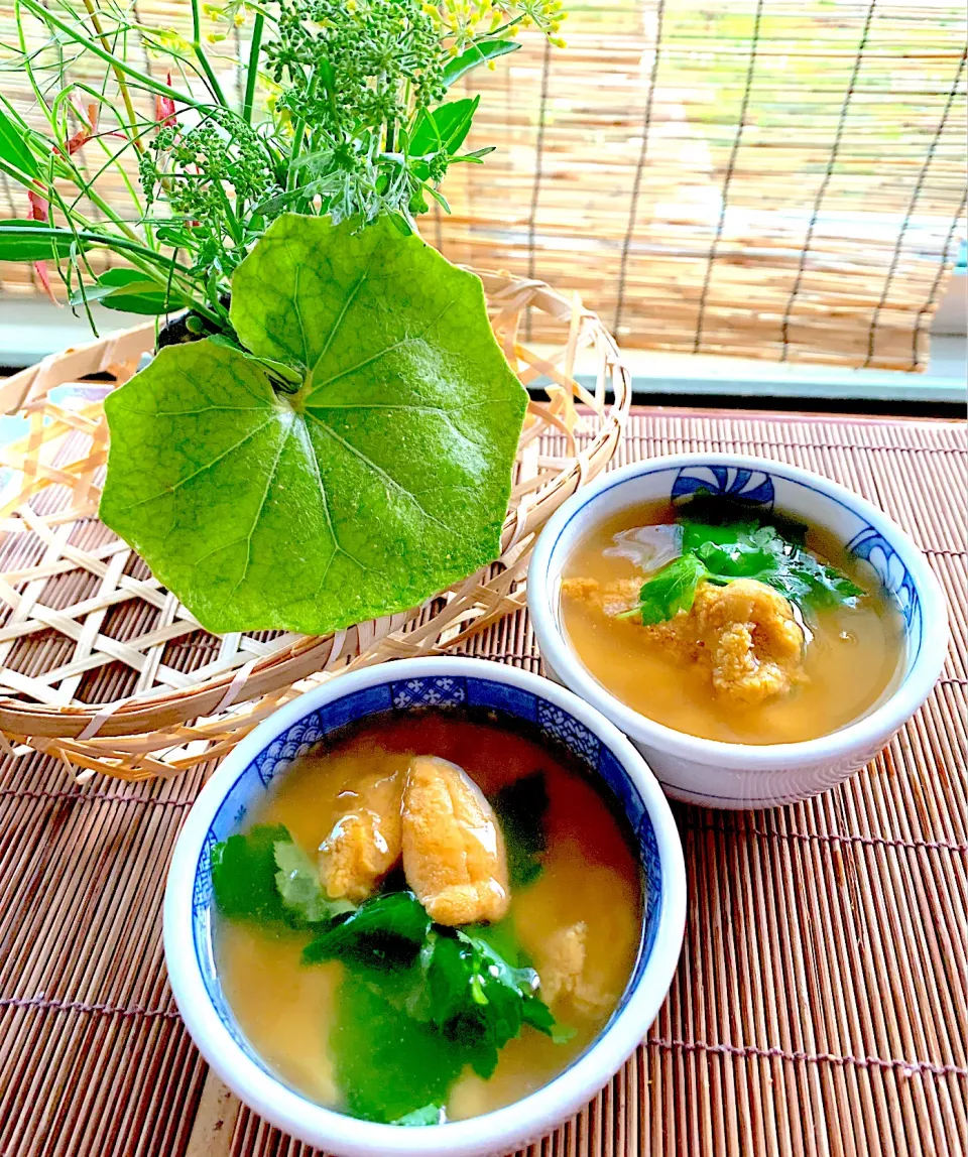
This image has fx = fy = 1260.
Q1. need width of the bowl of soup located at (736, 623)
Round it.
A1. 5 inches.

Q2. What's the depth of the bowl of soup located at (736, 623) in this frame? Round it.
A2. 14 inches.

